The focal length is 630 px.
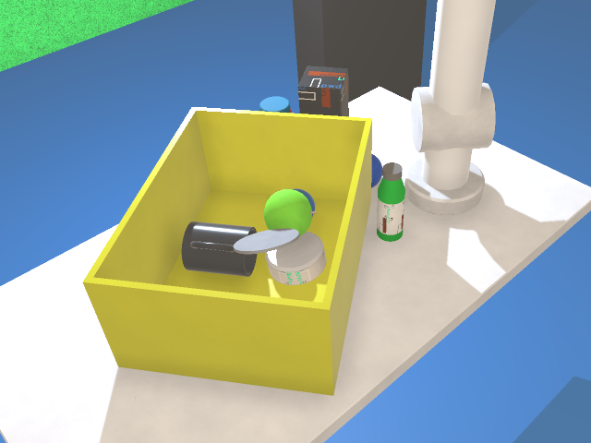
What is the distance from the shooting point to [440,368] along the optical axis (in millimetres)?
1780

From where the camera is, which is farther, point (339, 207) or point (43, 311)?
point (339, 207)

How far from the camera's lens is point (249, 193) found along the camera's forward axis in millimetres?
1146

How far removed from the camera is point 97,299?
0.787 meters

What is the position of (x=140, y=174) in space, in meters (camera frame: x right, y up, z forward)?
(-0.619, 0.187, 2.572)

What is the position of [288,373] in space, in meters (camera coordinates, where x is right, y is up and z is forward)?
(-0.009, -0.193, 0.809)

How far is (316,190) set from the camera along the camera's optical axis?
3.643ft

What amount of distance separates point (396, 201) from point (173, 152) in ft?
1.151

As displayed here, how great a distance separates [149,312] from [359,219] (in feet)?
1.113

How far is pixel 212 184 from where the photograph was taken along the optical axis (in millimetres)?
1152

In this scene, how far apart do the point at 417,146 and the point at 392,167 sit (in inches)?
3.55

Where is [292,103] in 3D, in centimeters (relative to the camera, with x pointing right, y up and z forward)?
(-1.4, 54.0, 291.0)

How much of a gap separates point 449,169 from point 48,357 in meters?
0.673

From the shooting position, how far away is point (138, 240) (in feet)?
2.904

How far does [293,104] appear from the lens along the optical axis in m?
2.903

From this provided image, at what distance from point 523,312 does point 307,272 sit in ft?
4.088

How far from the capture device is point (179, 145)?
39.29 inches

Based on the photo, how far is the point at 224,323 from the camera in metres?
0.767

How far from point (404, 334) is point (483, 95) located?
0.390 metres
